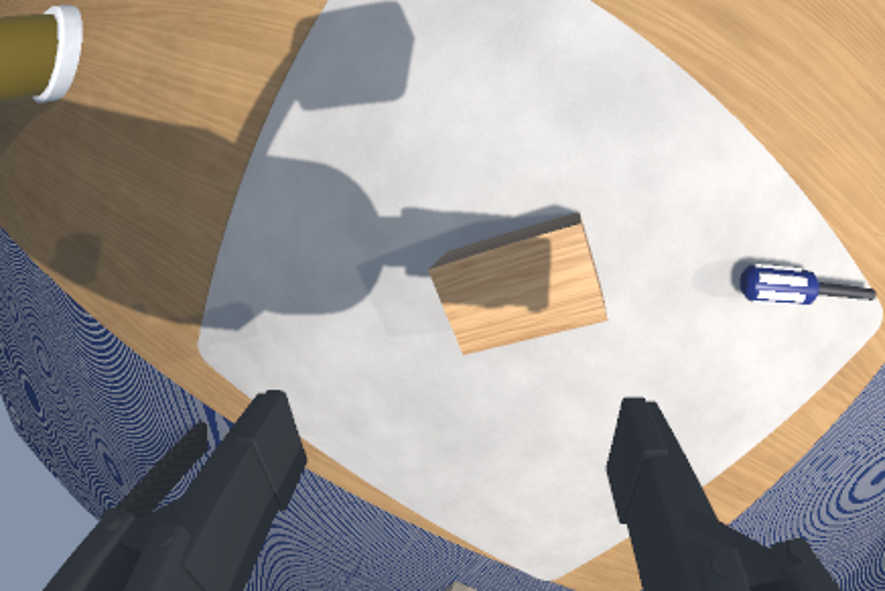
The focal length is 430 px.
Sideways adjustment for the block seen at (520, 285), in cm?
right 2.1 cm
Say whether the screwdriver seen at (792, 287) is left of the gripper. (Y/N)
N
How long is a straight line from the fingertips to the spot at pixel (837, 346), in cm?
22.8 cm
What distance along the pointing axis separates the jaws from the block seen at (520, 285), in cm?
9.5 cm
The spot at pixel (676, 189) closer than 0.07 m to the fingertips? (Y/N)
N
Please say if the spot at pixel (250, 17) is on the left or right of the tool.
left
